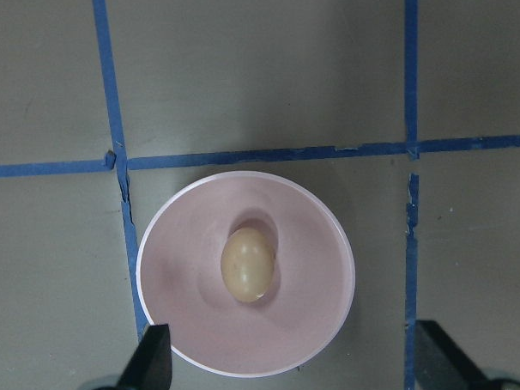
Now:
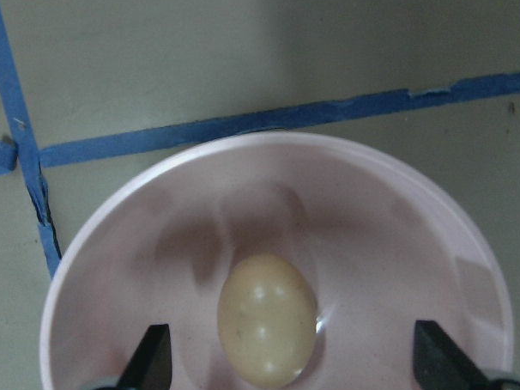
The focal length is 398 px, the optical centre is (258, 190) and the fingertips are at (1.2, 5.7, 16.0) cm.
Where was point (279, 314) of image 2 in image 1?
[254, 262]
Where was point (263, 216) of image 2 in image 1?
[249, 208]
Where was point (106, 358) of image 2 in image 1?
[164, 280]
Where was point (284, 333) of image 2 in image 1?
[255, 273]
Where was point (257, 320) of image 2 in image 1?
[242, 264]
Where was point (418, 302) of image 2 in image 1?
[325, 265]
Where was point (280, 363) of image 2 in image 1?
[252, 289]
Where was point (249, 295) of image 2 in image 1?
[239, 250]
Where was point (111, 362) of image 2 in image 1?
[165, 282]
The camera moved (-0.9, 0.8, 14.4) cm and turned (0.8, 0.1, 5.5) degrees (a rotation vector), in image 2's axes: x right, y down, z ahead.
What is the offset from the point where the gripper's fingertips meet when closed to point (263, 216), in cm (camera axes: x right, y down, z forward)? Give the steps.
Same point in image 1: (249, 208)
Lens distortion: small, but there's too little parallax to triangulate reliably
Depth by eye ≈ 17.8 cm
Right of the camera = (x − centre x) × depth / focal length = (263 − 258) × 17.8 / 398 = 0.2 cm
Down from the camera = (y − centre y) × depth / focal length = (216 − 190) × 17.8 / 398 = 1.2 cm
From the fingertips = (right, down, depth) − fingertips = (0.2, 1.2, 17.8) − (1.2, 5.7, 16.0) = (-1.0, -4.5, 1.8) cm
Between the fingers? no
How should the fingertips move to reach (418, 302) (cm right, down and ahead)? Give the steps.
Same point in image 1: (325, 265)
Lens distortion: small
Without the rotation = (325, 265) rotated by (-0.8, -0.1, -5.5) degrees = (332, 264)
Shift in x = 332 − 418 = -86 px
Pixels from centre = 332 − 258 = 74 px
Depth = (focal length × move right − pixels from centre × move ahead) / shift = (398 × (-0.9) − 74 × 14.4) / (-86) = (-358.2 − 1065.6) / (-86) = -1423.8 / (-86) = 16.6 cm
Right of the camera = (x − centre x) × depth / focal length = (418 − 258) × 16.6 / 398 = 6.7 cm
Down from the camera = (y − centre y) × depth / focal length = (302 − 190) × 16.6 / 398 = 4.7 cm
From the fingertips = (right, down, depth) − fingertips = (6.7, 4.7, 16.6) − (1.2, 5.7, 16.0) = (5.5, -1.0, 0.6) cm
Between the fingers? no
